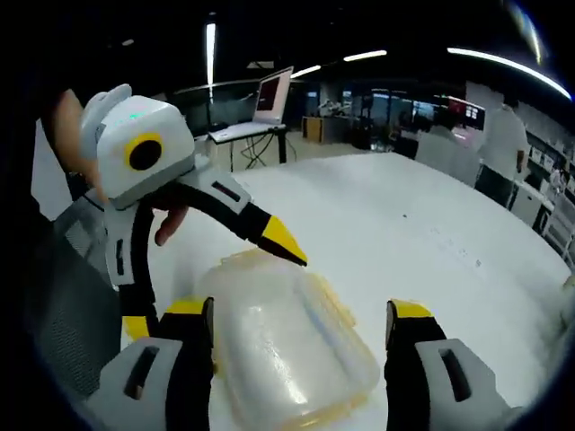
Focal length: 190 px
How far is it from the spot at pixel (150, 303) over to the spot at pixel (342, 108) (cm)? Just the number.
556.5

So how far away from us is the spot at pixel (234, 101) in this picture (cm)? Just the number.
452.6

Which one is closer up, the spot at pixel (247, 339) or the spot at pixel (269, 199)?
spot at pixel (247, 339)

Camera-wise, the spot at pixel (342, 224) or the spot at pixel (342, 108), which is closer?
spot at pixel (342, 224)

The spot at pixel (426, 98) — depth (cm)? Just the number.
308.4

From where this photo was taken, how far away is the spot at pixel (150, 303) (cm)? Just the number.
9.6

